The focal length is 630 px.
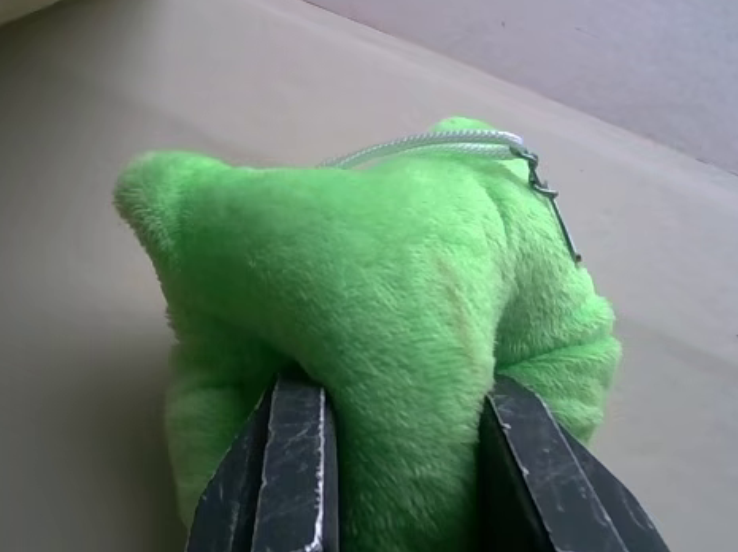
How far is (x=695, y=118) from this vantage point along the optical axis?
17.2 cm

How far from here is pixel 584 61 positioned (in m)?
0.182

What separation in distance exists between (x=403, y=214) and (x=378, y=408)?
2.7 centimetres

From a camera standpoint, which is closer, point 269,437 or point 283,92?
point 269,437

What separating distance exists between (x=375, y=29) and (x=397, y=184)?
0.106 metres

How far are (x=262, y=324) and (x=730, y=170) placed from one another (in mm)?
138

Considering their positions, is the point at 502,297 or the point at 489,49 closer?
the point at 502,297

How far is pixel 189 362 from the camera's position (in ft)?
0.327

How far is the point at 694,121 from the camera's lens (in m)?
0.172

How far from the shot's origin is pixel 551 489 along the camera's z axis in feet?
0.209

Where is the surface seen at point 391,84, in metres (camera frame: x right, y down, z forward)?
(0.006, -0.052, 0.173)

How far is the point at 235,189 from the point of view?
9.3 centimetres

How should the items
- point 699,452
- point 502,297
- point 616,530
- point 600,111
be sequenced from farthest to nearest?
point 600,111, point 699,452, point 502,297, point 616,530

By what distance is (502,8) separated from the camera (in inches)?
7.44

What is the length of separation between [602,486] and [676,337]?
8.4 centimetres

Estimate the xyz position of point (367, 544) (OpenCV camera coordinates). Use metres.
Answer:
(0.000, 0.031, 0.071)

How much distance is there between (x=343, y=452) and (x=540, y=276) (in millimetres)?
42

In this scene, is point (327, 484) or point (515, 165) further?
point (515, 165)

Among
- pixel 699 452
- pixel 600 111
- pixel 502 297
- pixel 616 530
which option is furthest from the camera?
pixel 600 111

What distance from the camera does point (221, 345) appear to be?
0.093 m

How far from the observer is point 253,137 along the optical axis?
0.161m

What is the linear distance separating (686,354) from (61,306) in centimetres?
13.5

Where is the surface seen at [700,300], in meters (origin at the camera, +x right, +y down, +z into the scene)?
(0.074, 0.006, 0.142)
